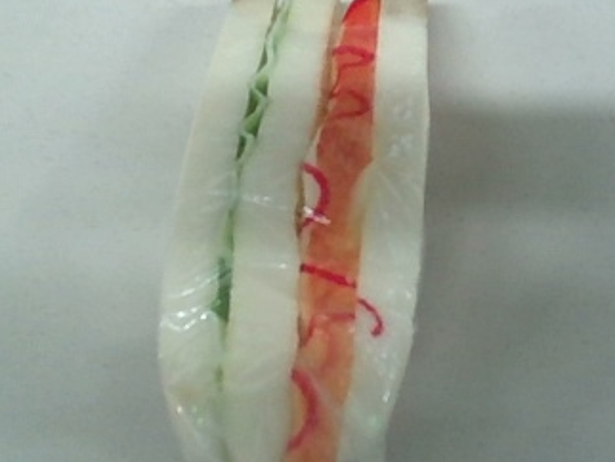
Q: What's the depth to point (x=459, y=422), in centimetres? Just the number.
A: 24.4
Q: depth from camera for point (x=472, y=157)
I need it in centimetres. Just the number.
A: 21.5
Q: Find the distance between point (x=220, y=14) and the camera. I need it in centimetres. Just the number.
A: 20.7
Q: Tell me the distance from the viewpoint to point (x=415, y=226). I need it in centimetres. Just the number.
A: 14.4
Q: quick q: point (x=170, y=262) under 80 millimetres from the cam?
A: nope
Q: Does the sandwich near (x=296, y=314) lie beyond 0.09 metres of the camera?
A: yep
